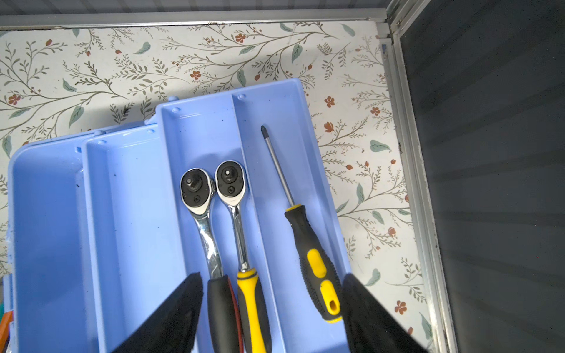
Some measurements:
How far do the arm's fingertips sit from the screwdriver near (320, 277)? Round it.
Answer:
~7 centimetres
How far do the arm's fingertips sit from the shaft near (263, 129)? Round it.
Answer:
~12 centimetres
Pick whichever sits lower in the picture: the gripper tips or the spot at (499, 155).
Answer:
the gripper tips
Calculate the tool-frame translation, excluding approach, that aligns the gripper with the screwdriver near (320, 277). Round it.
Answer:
right 4 centimetres / down 4 centimetres
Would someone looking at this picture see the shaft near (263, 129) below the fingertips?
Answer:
no
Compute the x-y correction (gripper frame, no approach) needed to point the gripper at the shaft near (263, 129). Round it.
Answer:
left 1 centimetre / up 4 centimetres
